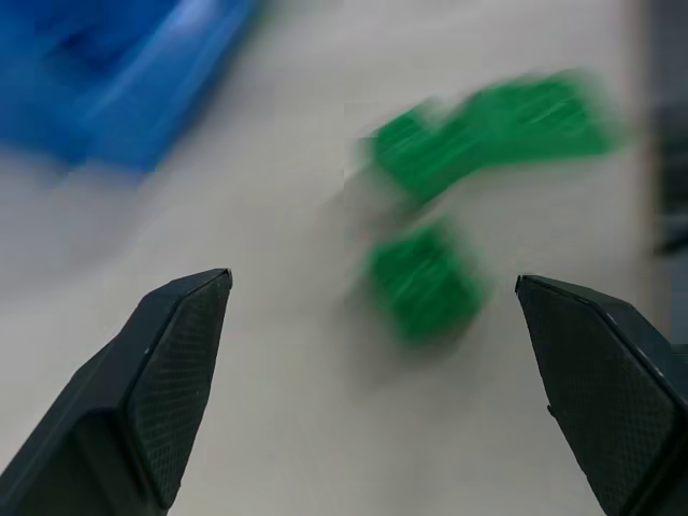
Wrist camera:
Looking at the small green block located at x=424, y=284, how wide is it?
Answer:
~0.031 m
